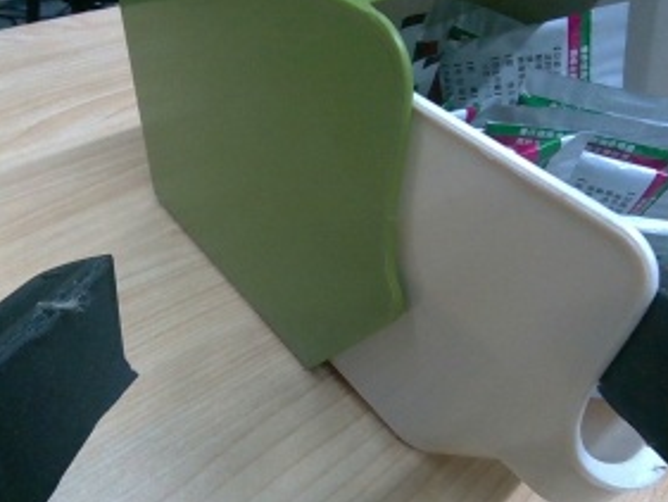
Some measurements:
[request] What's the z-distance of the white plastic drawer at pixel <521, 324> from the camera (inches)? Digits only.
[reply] 4
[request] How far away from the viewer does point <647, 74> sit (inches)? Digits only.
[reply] 7
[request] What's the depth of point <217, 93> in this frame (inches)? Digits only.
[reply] 6
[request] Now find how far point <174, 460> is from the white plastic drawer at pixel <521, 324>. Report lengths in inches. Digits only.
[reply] 5
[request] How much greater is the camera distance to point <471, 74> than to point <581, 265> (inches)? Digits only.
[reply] 4
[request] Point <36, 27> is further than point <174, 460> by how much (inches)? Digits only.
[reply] 8
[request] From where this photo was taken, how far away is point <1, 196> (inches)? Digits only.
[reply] 9
